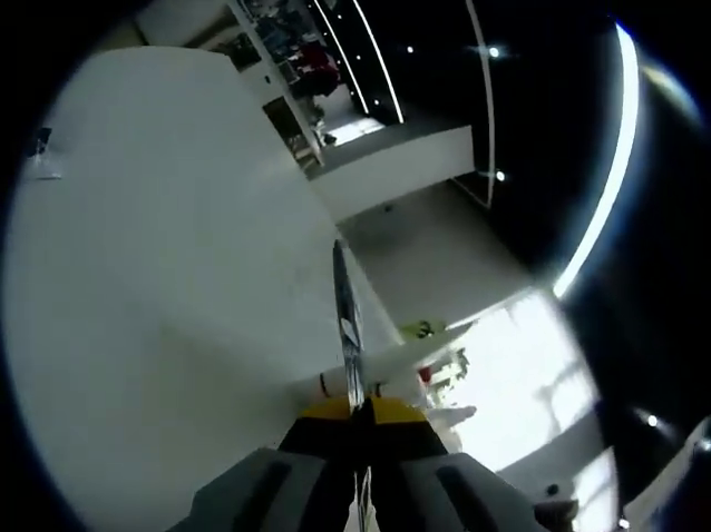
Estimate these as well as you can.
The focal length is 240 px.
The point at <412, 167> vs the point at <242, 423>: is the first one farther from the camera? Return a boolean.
true
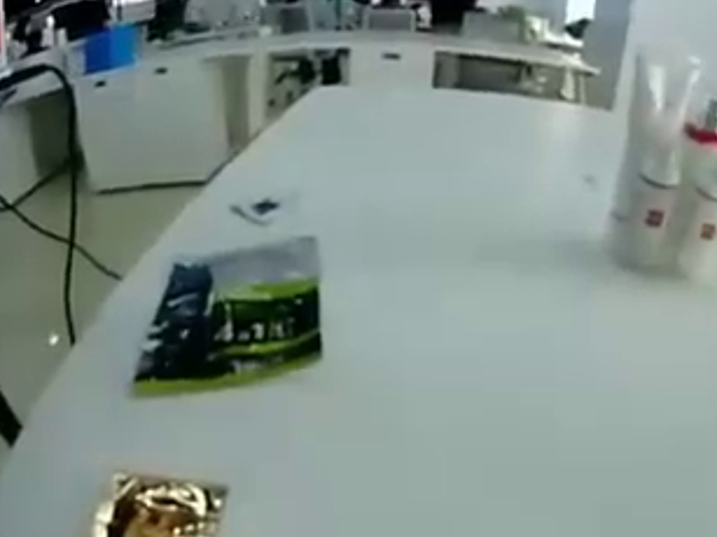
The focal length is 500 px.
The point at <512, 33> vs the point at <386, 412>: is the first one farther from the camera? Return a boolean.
true
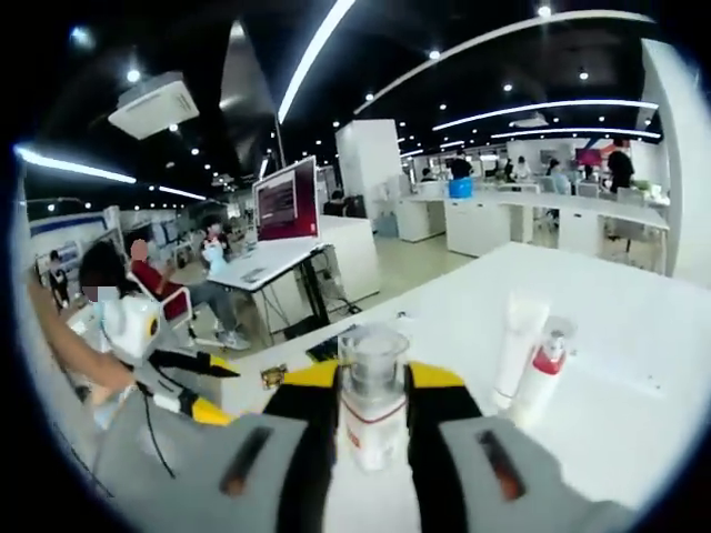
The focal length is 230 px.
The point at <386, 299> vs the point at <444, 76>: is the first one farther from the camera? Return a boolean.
false
